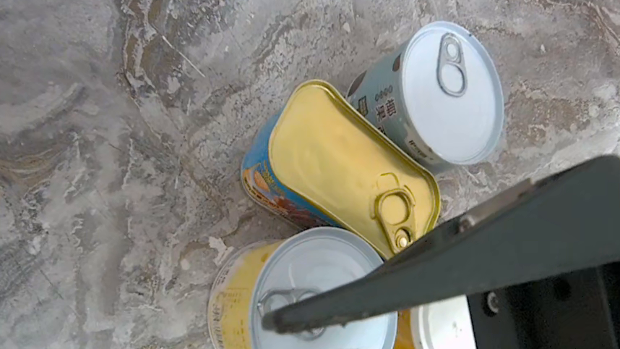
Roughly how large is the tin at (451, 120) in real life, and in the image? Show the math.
True span ≈ 7.5 cm
Edges: (396, 49), (482, 160)
Span in pixels = √((482 - 396)² + (160 - 49)²) = 140 px
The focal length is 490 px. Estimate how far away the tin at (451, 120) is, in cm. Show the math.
Distance from the camera = focal length × true span / span in pixels = 490 × 7.5 / 140 = 26.2 cm
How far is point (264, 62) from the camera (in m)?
0.276
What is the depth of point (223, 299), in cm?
23.1
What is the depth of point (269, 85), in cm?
27.6
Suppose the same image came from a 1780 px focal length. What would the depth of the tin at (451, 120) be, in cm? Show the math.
Distance from the camera = focal length × true span / span in pixels = 1780 × 7.5 / 140 = 95.4 cm
